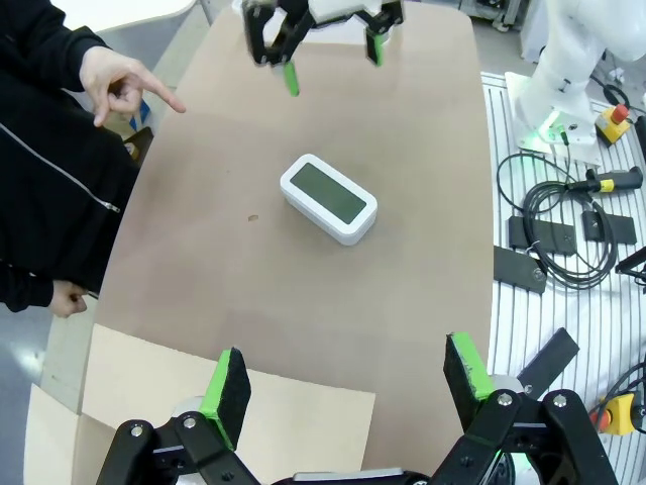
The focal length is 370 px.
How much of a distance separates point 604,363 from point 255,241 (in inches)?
27.15

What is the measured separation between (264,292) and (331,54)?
1.554 feet

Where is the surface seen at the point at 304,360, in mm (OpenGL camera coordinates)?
(-23, -150, -465)

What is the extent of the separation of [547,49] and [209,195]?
678 mm

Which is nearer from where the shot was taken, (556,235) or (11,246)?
(11,246)

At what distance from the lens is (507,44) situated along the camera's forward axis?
5.818 feet

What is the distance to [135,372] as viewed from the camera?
1.193ft

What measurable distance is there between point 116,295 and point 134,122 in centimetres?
163.9

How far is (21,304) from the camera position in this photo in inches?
19.97

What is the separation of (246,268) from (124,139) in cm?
182.9

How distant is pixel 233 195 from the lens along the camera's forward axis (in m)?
0.558

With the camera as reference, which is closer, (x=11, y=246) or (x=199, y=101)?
(x=11, y=246)

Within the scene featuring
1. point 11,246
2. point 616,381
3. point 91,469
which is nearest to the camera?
point 91,469

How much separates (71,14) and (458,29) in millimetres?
1400

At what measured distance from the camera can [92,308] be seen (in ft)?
4.937

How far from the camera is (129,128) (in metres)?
1.786

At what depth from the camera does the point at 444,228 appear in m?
0.506

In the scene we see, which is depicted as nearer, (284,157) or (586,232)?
(284,157)

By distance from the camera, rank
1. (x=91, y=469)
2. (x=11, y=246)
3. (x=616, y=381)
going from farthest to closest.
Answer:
(x=616, y=381)
(x=11, y=246)
(x=91, y=469)

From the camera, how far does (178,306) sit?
506 millimetres

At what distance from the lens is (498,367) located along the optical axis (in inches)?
22.36

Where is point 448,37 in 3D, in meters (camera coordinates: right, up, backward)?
(0.265, 0.433, -0.642)

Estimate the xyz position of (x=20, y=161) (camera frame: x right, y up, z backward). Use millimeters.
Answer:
(-463, 131, -413)
